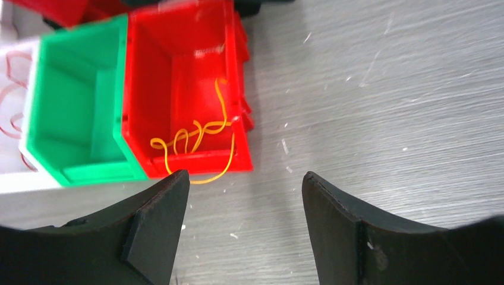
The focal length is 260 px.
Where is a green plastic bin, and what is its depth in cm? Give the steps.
Position in the image: (76, 143)
Edges: (70, 30), (89, 184)
Apparent size = √((89 − 70)² + (184 − 30)²) = 155 px
Physical size ≈ 18.2 cm
Distance from the camera = focal length × physical size ÷ apparent size = 260 × 18.2 ÷ 155 = 30.5 cm
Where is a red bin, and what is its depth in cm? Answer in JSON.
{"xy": [186, 51], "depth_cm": 33.9}
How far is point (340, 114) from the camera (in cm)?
28.3
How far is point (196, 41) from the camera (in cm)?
31.9
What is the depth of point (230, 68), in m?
0.240
